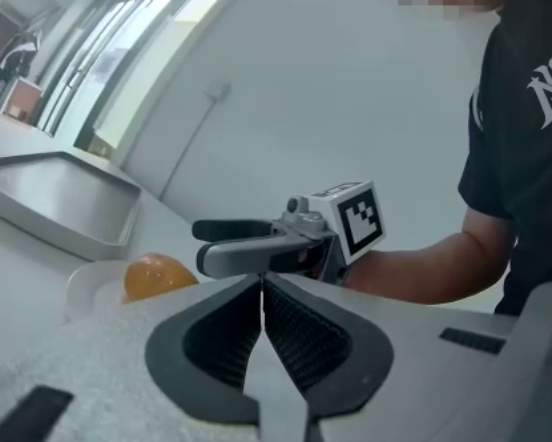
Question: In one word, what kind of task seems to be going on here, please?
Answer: Manipulation

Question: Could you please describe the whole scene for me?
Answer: A dark-tipped gripper points forward over a pale work surface, with a second gripper bearing a black-and-white square marker beyond it. A person in a dark short-sleeved T-shirt is on the right, their arm reaching towards the second gripper. On the left are a rounded orange item by a white dish and a metal tray, with a plain wall and windows behind.

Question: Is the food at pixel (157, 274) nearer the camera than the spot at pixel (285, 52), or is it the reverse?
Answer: food at pixel (157, 274)

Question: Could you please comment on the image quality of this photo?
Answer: The photo is evenly lit but slightly soft and hazy, with strong wide-angle distortion.

